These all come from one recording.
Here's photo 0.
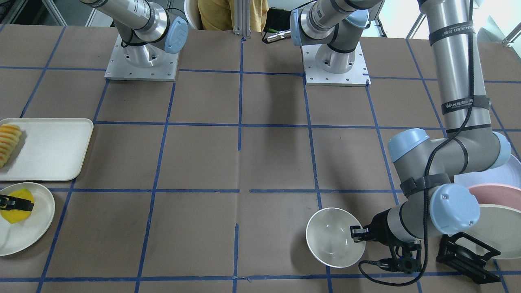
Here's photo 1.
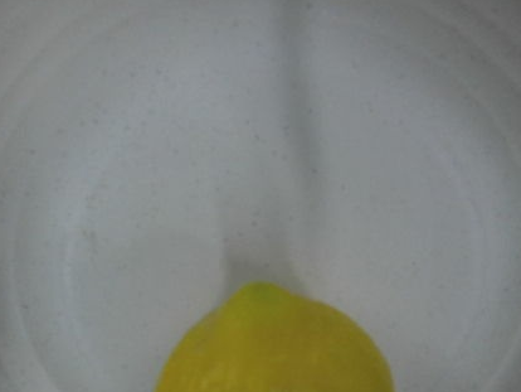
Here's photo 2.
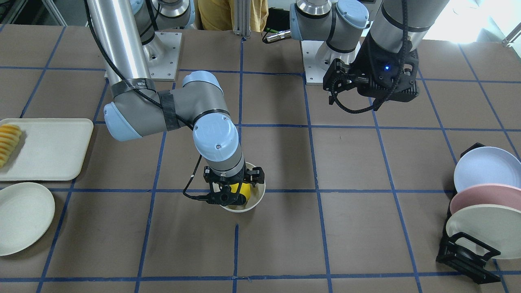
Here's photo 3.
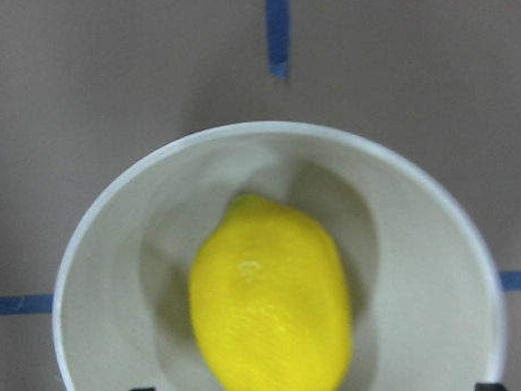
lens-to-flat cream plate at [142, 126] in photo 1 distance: 5.9 inches
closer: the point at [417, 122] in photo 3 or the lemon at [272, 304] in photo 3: the lemon at [272, 304] in photo 3
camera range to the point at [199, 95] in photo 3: 8.9 inches
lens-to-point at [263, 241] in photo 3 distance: 7.3 inches
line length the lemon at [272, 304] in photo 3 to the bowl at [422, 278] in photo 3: 2.7 inches
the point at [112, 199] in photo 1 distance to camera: 6.0 inches
